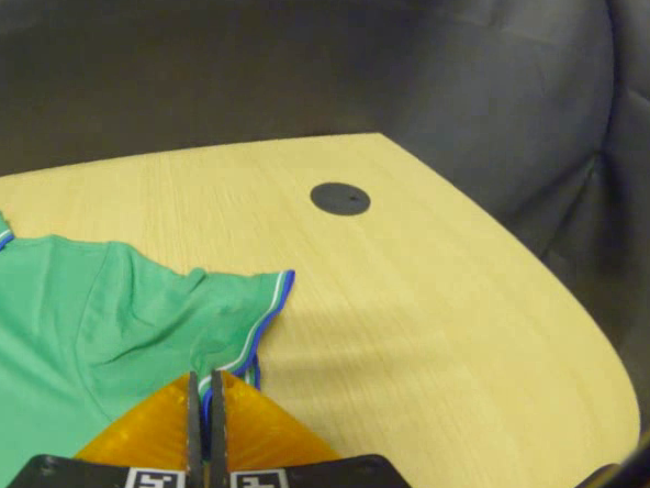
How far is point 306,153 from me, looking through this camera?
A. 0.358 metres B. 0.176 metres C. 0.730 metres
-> A. 0.358 metres
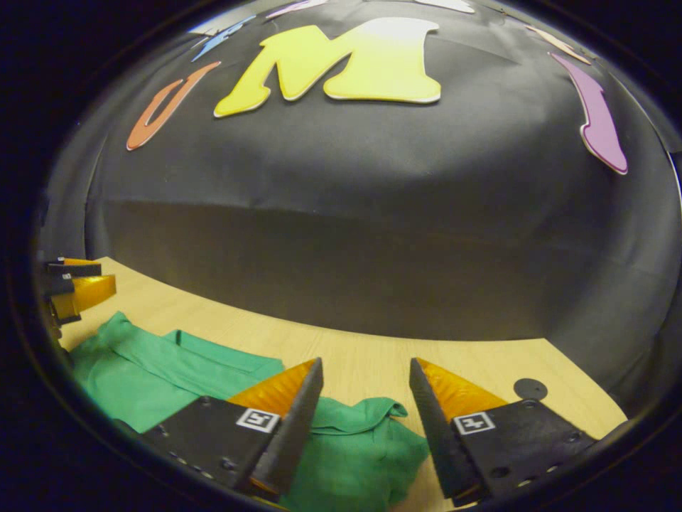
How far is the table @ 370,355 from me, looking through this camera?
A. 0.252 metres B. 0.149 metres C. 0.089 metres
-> A. 0.252 metres
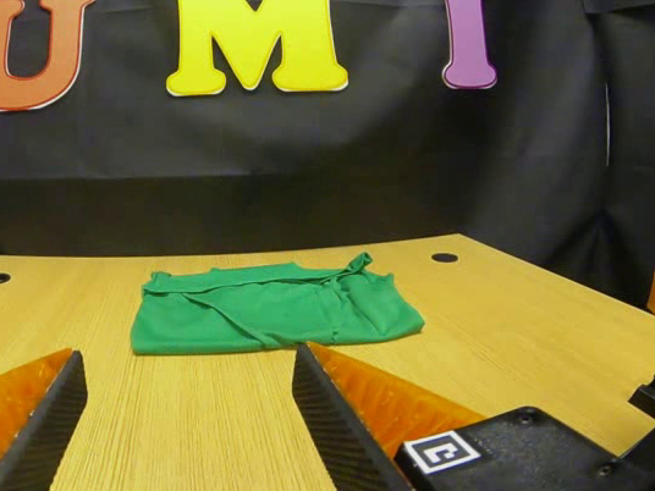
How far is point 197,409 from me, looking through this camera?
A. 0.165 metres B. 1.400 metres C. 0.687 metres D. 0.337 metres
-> D. 0.337 metres
